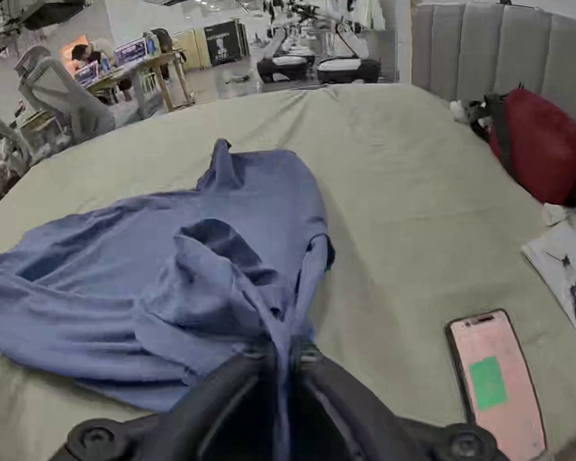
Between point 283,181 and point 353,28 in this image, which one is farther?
point 353,28

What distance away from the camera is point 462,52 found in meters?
0.52

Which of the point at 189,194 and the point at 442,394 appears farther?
the point at 189,194

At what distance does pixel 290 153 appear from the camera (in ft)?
1.40

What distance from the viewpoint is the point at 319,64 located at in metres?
2.54

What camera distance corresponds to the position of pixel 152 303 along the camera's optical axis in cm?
22.3

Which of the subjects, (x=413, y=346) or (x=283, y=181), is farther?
(x=283, y=181)

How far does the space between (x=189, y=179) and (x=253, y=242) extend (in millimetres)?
265

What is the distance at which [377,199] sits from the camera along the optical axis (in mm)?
353

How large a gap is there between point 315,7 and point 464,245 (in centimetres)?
283.1

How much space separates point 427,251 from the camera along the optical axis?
0.28 metres

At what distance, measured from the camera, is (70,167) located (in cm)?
69.5

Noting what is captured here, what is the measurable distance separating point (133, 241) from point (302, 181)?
0.25 m

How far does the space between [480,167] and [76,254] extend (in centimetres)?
71.0

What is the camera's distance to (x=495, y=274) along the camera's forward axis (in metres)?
0.23

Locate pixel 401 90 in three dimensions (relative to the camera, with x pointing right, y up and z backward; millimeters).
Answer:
(419, 512, -791)

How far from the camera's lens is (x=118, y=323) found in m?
0.20

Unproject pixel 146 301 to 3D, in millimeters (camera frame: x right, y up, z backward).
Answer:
(-141, -71, -225)

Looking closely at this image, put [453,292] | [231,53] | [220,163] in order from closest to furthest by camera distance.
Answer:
1. [453,292]
2. [220,163]
3. [231,53]

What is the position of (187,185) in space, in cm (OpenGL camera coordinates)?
(-18.4, 8.2, -44.1)

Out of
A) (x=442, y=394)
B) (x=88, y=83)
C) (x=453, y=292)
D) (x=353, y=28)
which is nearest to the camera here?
(x=442, y=394)

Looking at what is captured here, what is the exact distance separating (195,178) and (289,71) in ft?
11.21

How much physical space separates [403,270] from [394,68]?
3.22 meters
